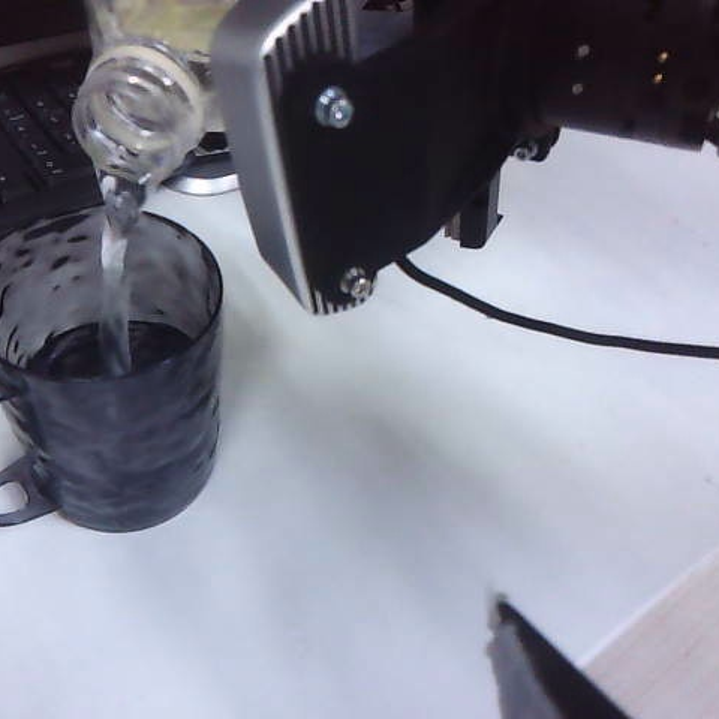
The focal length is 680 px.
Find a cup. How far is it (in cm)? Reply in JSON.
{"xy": [119, 448], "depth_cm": 21.6}
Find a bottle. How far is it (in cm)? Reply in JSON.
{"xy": [144, 108], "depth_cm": 17.4}
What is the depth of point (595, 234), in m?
0.40
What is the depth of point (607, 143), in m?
0.47
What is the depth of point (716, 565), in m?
0.27
